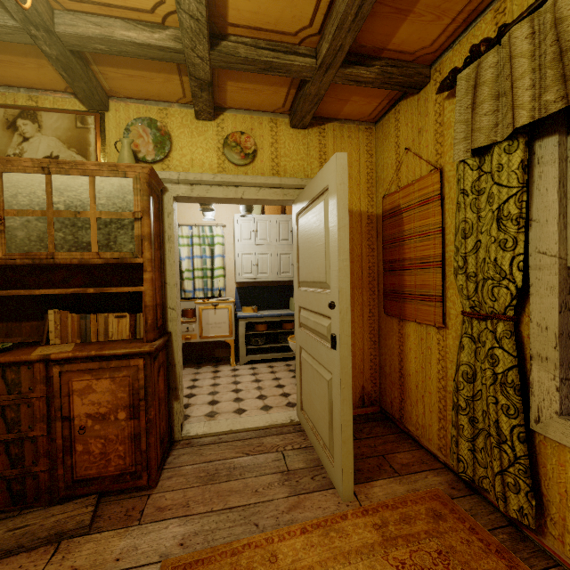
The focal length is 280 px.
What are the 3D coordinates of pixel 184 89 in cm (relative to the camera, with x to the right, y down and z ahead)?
(-80, -157, 229)

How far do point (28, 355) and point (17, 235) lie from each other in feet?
2.56

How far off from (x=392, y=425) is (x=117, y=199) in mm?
2955

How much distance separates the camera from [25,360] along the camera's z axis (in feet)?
5.66

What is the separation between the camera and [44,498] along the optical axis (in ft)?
5.86

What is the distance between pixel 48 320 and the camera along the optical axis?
6.77ft

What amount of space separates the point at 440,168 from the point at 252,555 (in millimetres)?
2588

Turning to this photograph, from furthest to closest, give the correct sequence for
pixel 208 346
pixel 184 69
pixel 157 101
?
pixel 208 346 → pixel 157 101 → pixel 184 69

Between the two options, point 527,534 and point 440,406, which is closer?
point 527,534

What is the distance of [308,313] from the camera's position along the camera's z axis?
236 centimetres

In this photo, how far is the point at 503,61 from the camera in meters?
1.39

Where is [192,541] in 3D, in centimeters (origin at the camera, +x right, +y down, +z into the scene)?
(-49, 137, 152)

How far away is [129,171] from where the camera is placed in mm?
1975

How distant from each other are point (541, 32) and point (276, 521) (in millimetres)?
2734

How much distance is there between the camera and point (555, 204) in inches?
52.5

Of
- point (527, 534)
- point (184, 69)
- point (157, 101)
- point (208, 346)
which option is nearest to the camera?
point (527, 534)

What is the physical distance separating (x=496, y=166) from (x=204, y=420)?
9.95ft

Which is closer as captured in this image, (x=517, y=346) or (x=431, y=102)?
(x=517, y=346)

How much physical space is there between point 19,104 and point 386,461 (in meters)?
3.94

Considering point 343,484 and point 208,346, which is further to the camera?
point 208,346

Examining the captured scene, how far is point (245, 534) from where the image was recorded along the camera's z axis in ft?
5.09

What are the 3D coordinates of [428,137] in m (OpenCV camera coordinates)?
(1.08, -1.10, 2.13)

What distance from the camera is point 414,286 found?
7.52 ft
